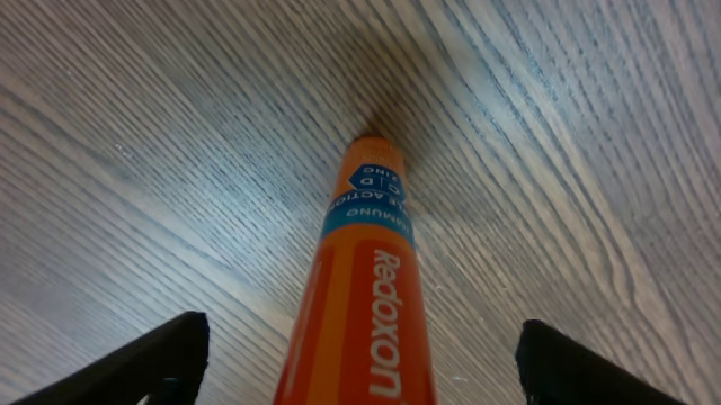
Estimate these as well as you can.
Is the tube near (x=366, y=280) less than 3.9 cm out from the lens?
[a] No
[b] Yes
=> a
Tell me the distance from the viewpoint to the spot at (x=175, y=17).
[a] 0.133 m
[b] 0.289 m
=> a
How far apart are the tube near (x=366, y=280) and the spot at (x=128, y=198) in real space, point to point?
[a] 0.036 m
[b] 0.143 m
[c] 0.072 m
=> b
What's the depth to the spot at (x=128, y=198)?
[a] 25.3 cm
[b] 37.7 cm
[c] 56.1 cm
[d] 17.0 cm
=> d
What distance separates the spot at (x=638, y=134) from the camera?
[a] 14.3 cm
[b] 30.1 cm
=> a
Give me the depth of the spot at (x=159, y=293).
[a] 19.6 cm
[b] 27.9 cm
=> a
